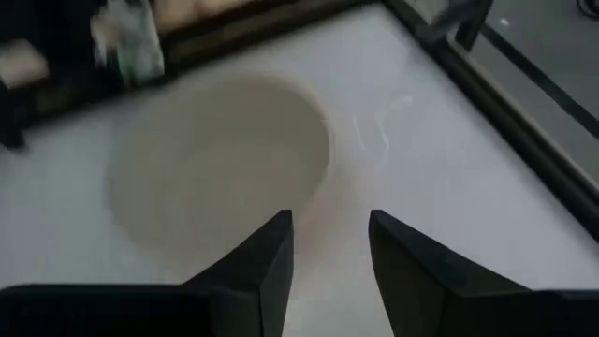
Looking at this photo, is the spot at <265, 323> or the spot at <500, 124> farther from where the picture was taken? spot at <500, 124>
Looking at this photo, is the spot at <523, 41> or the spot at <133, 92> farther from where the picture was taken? spot at <523, 41>
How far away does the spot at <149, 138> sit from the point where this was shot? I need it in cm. 30.2
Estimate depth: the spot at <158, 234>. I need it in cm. 27.7
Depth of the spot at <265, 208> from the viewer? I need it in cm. 27.6
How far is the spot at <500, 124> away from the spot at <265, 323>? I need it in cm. 31.3
